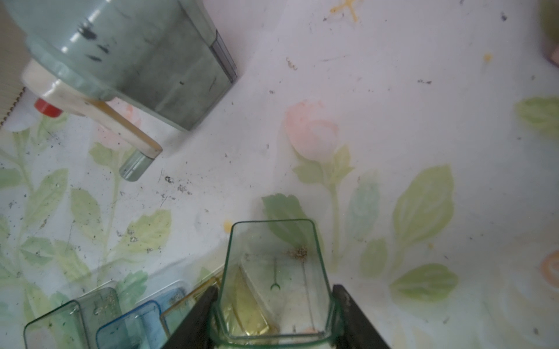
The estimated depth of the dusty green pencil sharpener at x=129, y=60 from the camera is 0.085 metres.
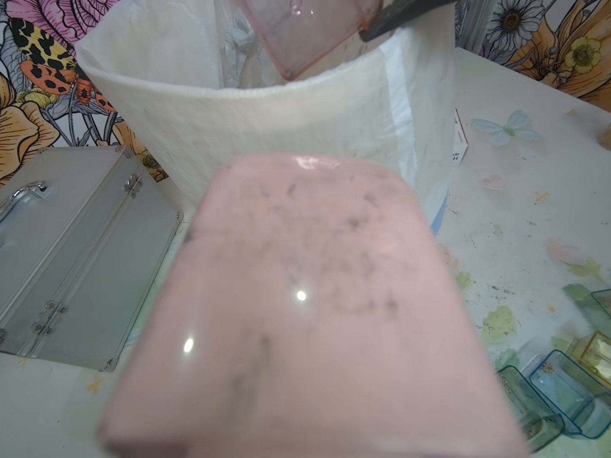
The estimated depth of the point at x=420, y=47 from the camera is 0.136 metres.
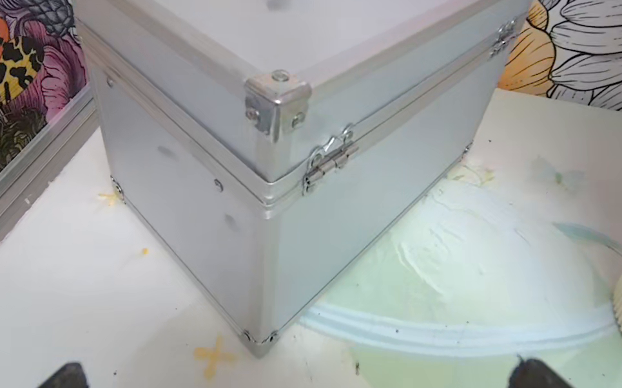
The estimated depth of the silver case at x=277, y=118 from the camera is 0.141 metres.
